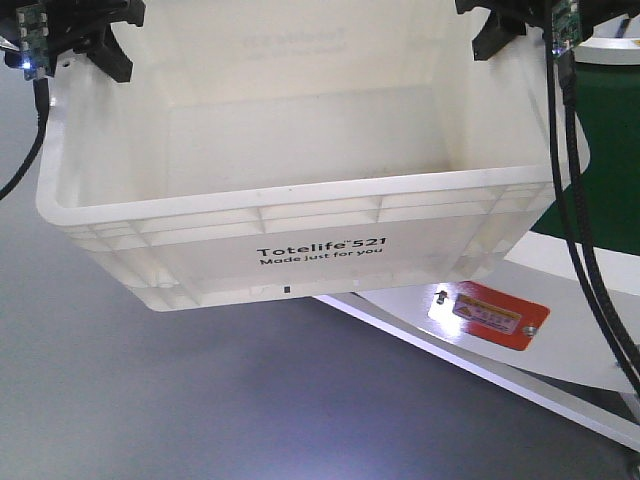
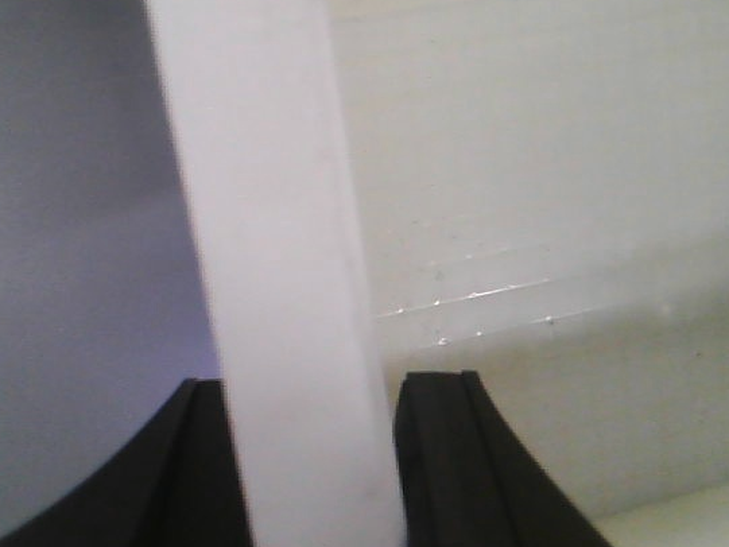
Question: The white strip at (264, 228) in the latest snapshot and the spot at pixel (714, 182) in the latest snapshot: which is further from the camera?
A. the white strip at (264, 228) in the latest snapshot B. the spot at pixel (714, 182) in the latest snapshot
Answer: B. the spot at pixel (714, 182) in the latest snapshot

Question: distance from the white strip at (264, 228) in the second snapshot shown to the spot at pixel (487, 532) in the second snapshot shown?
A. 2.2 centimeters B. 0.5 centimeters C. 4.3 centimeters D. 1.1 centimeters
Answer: C. 4.3 centimeters

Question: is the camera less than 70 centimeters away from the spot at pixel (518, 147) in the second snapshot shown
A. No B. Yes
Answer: B. Yes

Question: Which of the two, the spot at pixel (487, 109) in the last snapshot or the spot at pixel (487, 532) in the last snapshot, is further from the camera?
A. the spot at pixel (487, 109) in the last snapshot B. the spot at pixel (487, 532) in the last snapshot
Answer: A. the spot at pixel (487, 109) in the last snapshot

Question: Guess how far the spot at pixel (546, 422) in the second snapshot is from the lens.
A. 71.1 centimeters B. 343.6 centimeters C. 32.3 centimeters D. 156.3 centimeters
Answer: C. 32.3 centimeters

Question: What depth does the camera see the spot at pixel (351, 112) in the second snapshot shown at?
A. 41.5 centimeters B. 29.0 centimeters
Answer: B. 29.0 centimeters

